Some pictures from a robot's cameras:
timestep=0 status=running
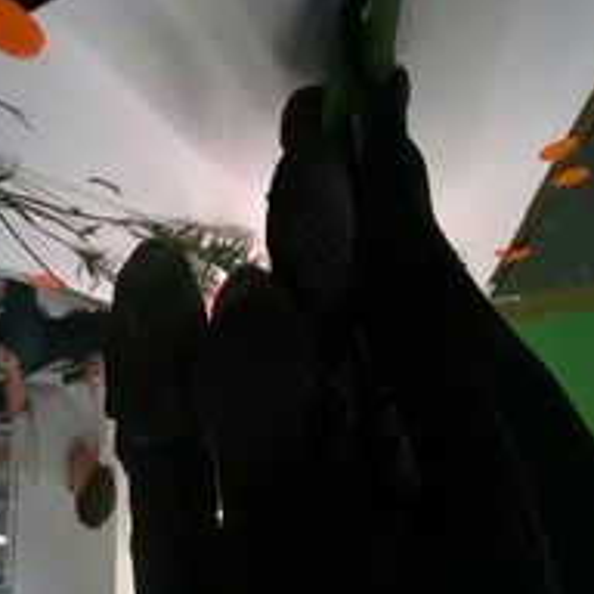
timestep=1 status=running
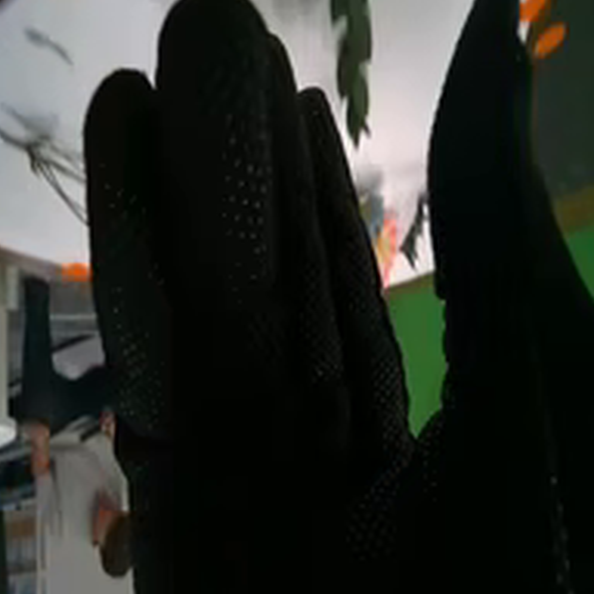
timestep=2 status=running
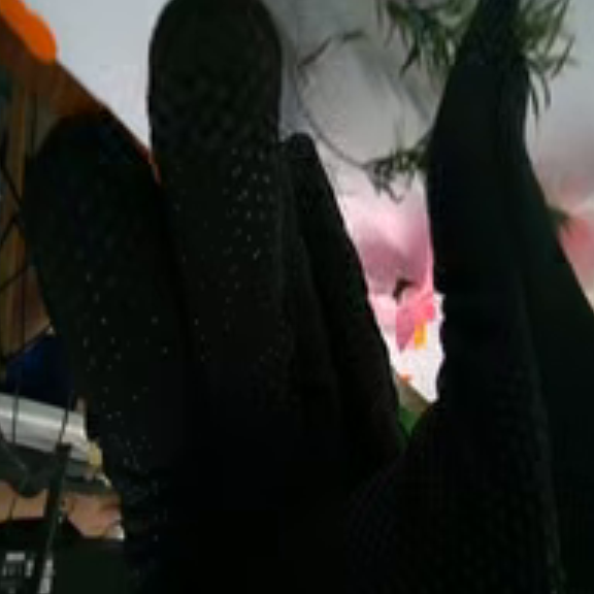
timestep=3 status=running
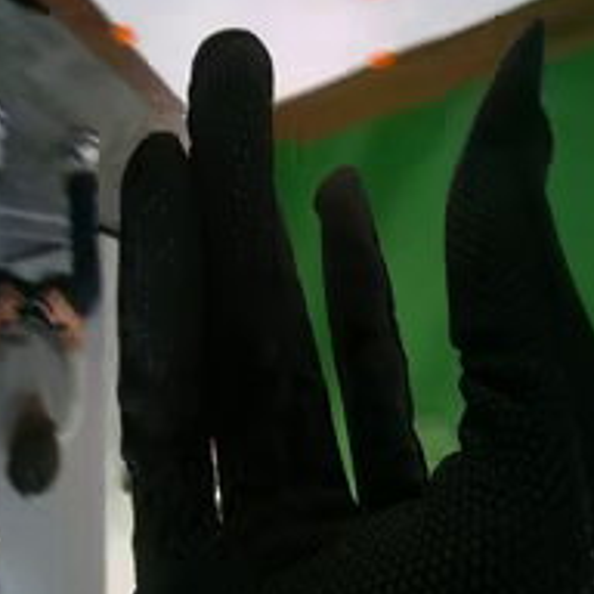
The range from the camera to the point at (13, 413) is 1612 mm.
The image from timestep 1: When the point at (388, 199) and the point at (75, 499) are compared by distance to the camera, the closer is the point at (388, 199).
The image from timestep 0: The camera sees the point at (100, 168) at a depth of 142 mm.
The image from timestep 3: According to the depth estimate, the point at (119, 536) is 2595 mm from the camera.
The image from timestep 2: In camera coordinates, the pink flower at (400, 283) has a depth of 217 mm.
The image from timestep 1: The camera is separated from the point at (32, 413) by 1823 mm.
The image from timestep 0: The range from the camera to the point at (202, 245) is 198 mm.
